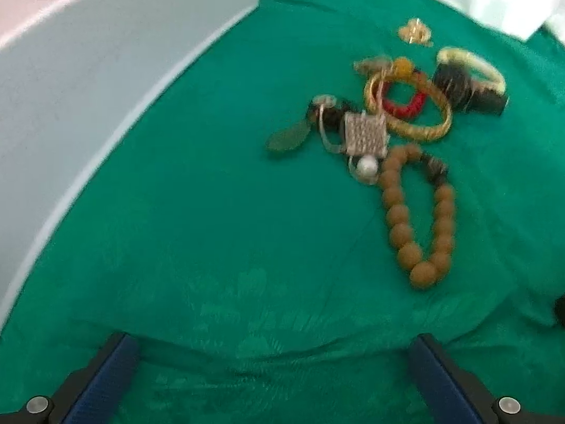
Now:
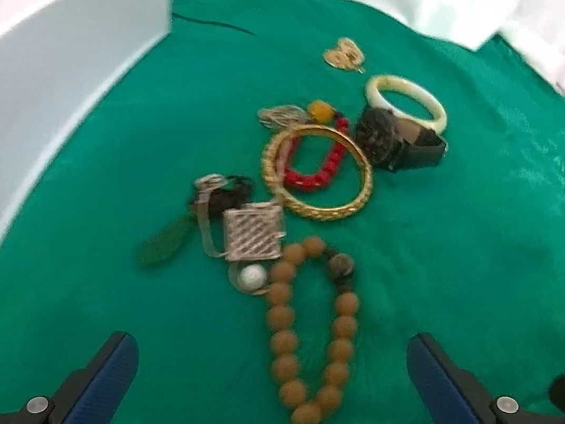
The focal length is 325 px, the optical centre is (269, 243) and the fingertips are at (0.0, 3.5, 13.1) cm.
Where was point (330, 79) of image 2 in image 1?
[406, 48]
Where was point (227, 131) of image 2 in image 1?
[328, 73]
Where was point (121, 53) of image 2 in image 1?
[220, 15]
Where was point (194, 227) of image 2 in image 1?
[313, 131]
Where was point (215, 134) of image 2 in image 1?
[318, 74]
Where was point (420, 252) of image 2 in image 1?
[495, 171]
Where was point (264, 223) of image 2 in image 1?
[375, 126]
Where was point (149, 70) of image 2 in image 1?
[246, 31]
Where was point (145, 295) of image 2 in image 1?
[274, 175]
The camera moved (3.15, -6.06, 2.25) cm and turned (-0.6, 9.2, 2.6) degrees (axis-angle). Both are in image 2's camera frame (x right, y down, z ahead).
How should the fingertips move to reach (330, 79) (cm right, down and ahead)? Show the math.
Same point in image 1: (406, 48)
Lens distortion: too large to triangulate
Estimated depth ≈ 25.6 cm
Right of the camera ≈ 5.3 cm
Down from the camera ≈ -14.4 cm
Offset = (right, down, depth) - fingertips = (5.3, -14.4, 25.6) - (0.0, 3.5, 13.1) = (5.3, -17.9, 12.5) cm
Between the fingers? no
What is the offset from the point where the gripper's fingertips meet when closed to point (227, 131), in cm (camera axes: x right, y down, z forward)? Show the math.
Same point in image 1: (328, 73)
Lens distortion: too large to triangulate
Estimated depth ≈ 20.2 cm
Right of the camera ≈ -2.8 cm
Down from the camera ≈ -7.3 cm
Offset = (right, down, depth) - fingertips = (-2.8, -7.3, 20.2) - (0.0, 3.5, 13.1) = (-2.8, -10.8, 7.1) cm
Between the fingers? no
